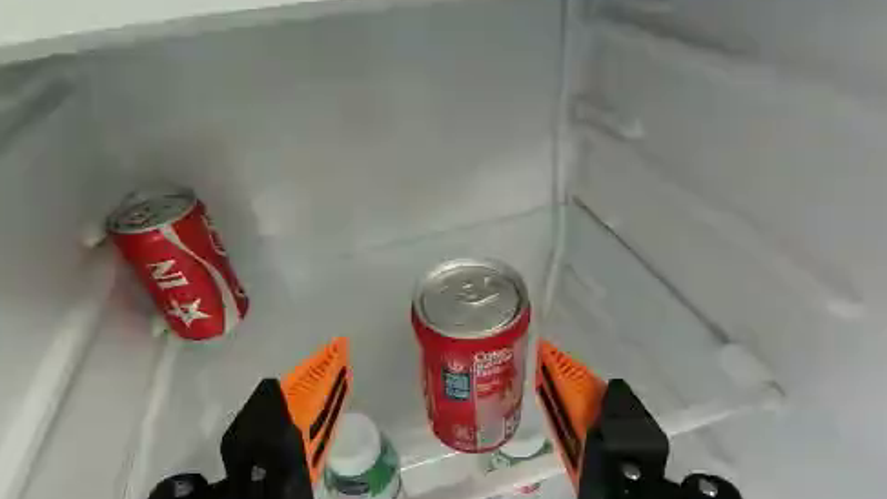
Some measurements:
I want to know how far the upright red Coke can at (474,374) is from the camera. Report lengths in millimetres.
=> approx. 200 millimetres
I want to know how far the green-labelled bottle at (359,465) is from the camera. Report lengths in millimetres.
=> approx. 295 millimetres
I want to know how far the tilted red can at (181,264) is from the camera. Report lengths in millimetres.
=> approx. 288 millimetres
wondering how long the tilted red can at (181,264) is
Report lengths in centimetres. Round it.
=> approx. 11 centimetres
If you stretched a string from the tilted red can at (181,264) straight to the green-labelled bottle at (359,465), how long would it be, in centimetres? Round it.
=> approx. 18 centimetres
